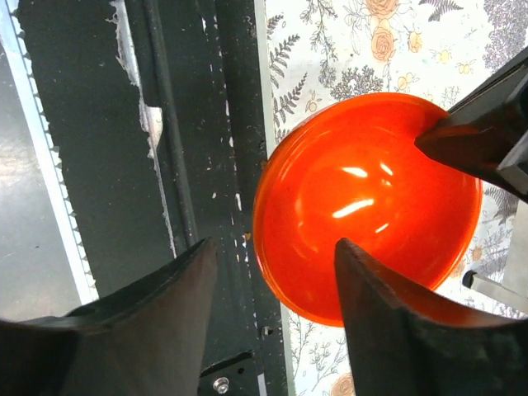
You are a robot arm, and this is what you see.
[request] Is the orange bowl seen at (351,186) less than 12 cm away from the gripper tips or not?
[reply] yep
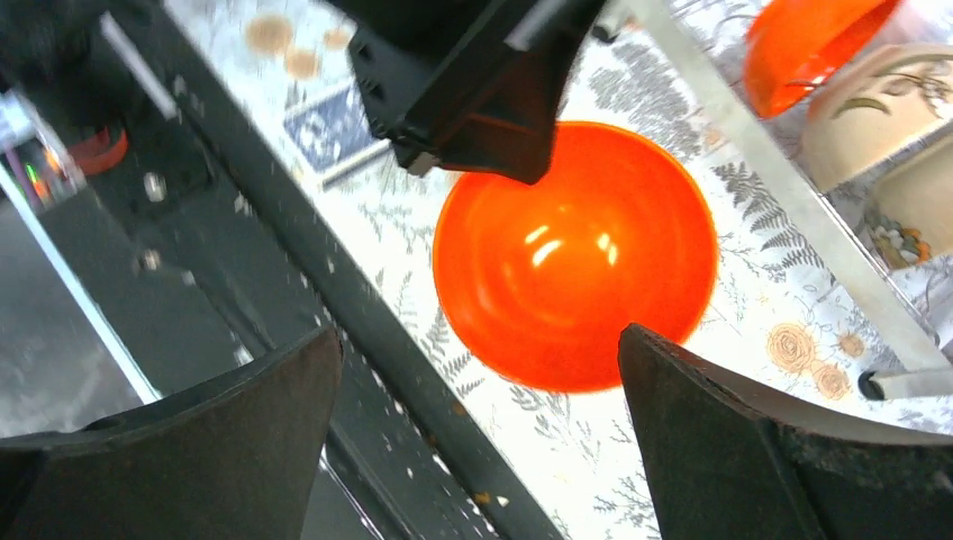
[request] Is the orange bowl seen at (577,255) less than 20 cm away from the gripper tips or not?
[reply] yep
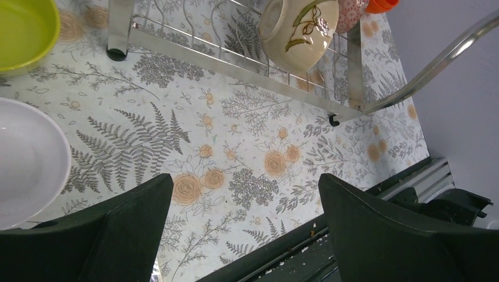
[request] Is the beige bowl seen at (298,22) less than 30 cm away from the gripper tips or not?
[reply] yep
